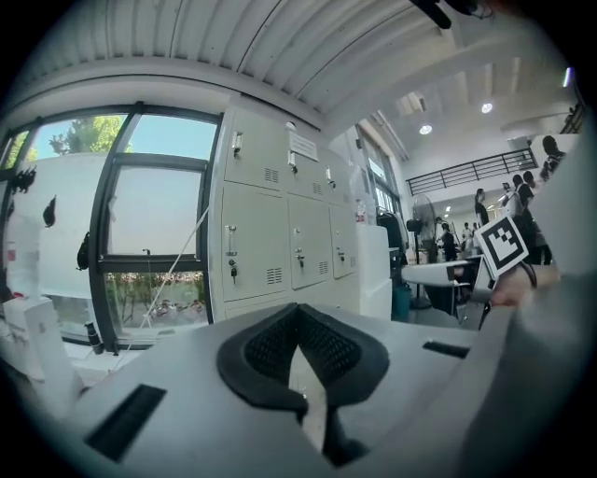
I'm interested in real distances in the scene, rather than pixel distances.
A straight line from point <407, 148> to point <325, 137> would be 545 cm long.
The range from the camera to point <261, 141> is 60 cm.
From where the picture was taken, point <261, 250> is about 55 cm away.
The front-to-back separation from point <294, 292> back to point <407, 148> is 385 cm.
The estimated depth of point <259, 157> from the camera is 59 cm.
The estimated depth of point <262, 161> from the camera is 60 cm.
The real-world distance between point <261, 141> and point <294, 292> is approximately 74 cm.
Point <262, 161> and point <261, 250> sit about 41 cm from each other.
